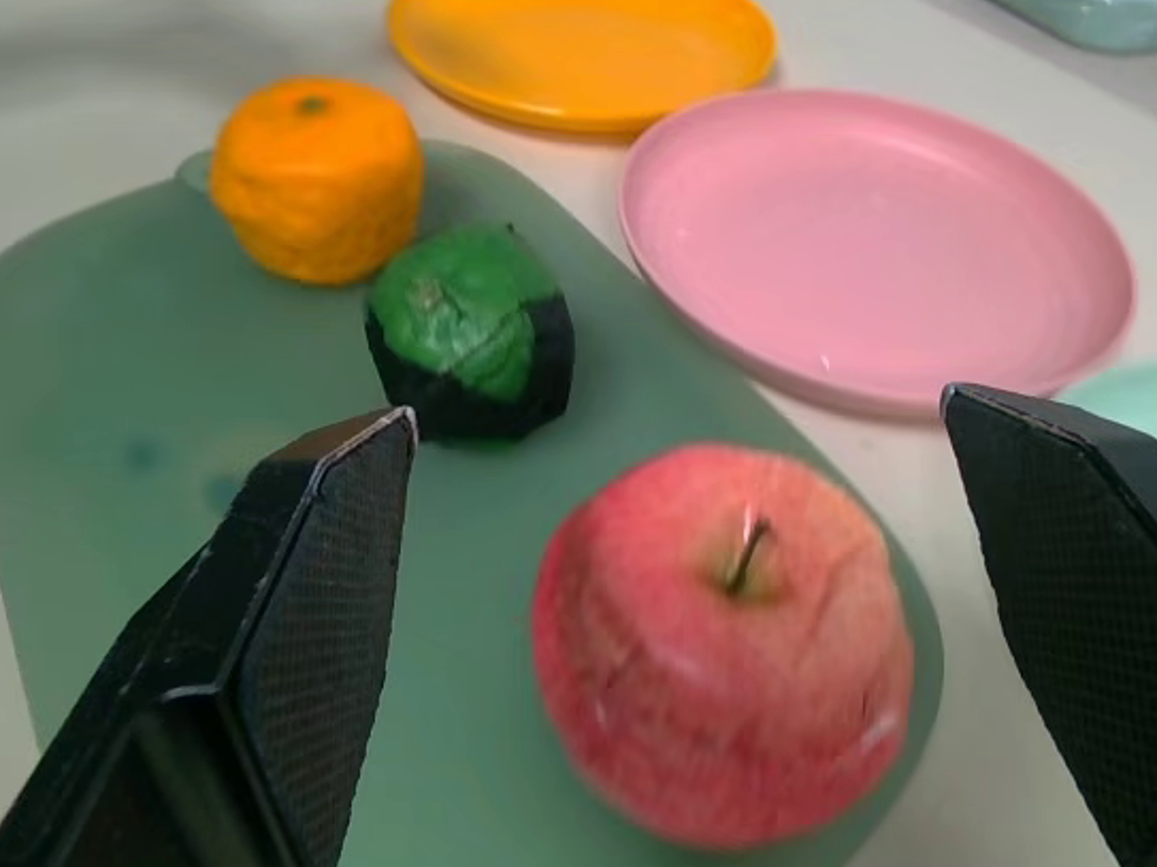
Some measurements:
Is the red-pink apple narrow enough to fit in a gripper that opens to 10 cm?
Yes.

The red-pink apple stays where it is. Does the mint green plate at (131,361) need to be moved left or right to reach it?
Right.

Taking the red-pink apple as the starting point, is the mint green plate at (131,361) up or down in the frame?
Up.

